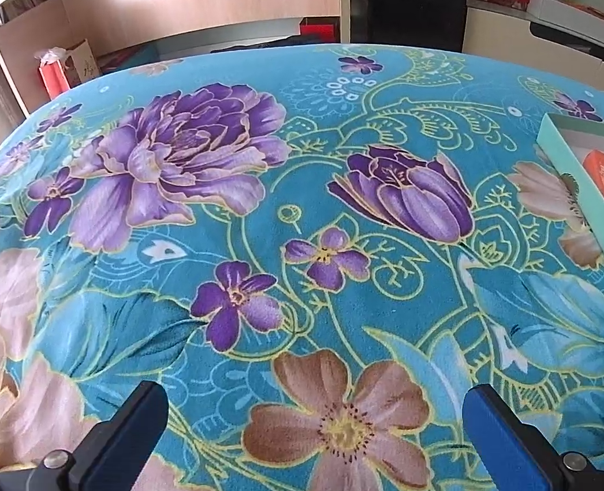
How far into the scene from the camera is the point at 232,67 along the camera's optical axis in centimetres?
35.4

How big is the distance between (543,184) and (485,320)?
0.14 metres

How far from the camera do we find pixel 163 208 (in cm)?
22.0

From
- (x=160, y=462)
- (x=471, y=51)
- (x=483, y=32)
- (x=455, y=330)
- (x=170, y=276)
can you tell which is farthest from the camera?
(x=471, y=51)

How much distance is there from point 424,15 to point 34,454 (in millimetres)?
1369

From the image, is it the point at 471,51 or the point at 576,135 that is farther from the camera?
the point at 471,51

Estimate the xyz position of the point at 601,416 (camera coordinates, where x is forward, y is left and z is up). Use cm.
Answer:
(10.8, -14.3, -7.7)

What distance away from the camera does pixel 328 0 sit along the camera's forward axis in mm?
1129

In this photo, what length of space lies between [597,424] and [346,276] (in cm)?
15.0

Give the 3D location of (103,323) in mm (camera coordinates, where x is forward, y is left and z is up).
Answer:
(165, 107, -39)

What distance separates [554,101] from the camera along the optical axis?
0.29 meters

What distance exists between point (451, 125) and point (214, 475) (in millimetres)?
286

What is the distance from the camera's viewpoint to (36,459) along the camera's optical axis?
117mm

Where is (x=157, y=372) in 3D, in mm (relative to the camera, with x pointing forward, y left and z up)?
(145, 67, -57)

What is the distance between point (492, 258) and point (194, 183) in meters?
0.19

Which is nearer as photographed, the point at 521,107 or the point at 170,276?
the point at 170,276

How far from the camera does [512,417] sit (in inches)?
3.05

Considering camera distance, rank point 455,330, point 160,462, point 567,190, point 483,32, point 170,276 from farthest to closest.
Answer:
1. point 483,32
2. point 567,190
3. point 170,276
4. point 455,330
5. point 160,462

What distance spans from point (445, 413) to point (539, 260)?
110 millimetres

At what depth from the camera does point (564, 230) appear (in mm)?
186

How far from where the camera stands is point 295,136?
257mm

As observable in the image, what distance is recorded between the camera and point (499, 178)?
0.22 m

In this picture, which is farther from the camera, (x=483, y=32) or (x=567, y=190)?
(x=483, y=32)
